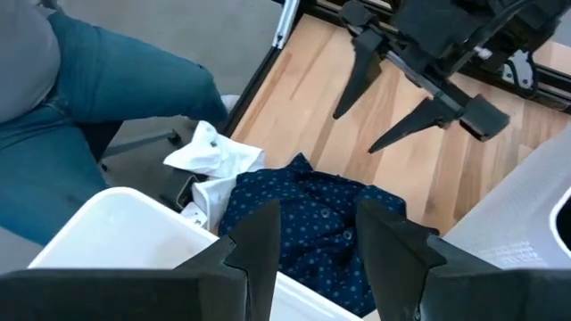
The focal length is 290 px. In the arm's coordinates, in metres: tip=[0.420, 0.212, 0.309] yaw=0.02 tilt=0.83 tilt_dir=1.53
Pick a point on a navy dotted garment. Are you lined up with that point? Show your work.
Navy dotted garment: pixel (318, 195)
Spot straight below the gripper: (280, 279)
Gap right in the image ≈ 0.047 m
Gap up in the image ≈ 0.101 m
Image right, in the arm's axes = (cos(yaw), sin(yaw)) = (cos(0.02), sin(0.02)) = (1.000, 0.020)
Image up, in the arm's axes = (-sin(yaw), cos(yaw)) = (-0.020, 1.000)
Move = gap right × image right + gap up × image up = 0.047 × (1.000, 0.020) + 0.101 × (-0.020, 1.000) = (0.045, 0.102) m
Goal = tip + move = (0.420, 0.212) + (0.045, 0.102) = (0.465, 0.314) m
Distance to move = √(0.045² + 0.102²) = 0.111 m
Lined up (within 0.02 m)? 0.111 ≥ 0.02, so no
